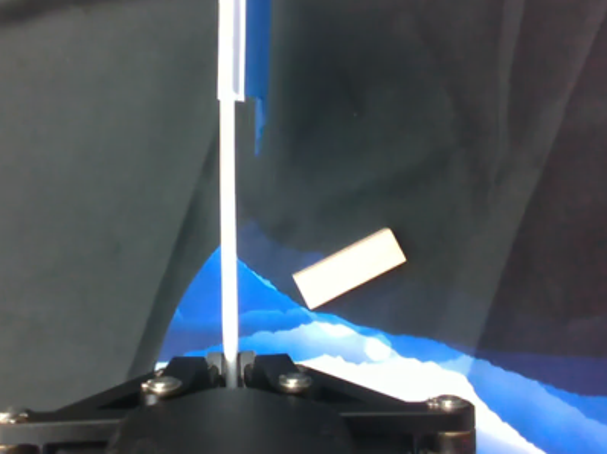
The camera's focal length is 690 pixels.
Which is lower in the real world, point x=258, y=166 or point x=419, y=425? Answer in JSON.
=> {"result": "point x=258, y=166"}
